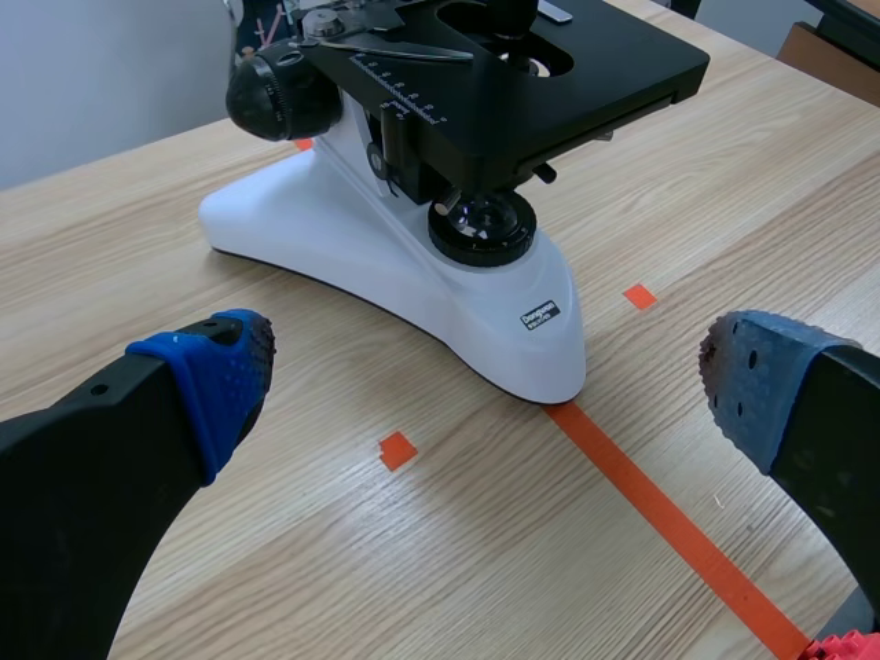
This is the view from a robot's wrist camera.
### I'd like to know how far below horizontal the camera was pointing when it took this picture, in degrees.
52

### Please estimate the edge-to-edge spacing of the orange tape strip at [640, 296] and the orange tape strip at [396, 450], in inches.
7.8

